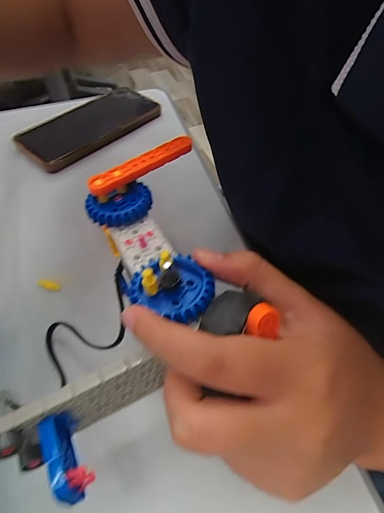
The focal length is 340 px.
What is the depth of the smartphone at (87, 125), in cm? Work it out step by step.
Edge pixels: (27, 157), (152, 100)
Physical span across the view ≈ 15.9 cm
Span in the image = √((152 - 27)² + (157 - 100)²) = 137 px
Distance from the camera = focal length × physical span / span in the image = 340 × 15.9 / 137 = 39.5 cm
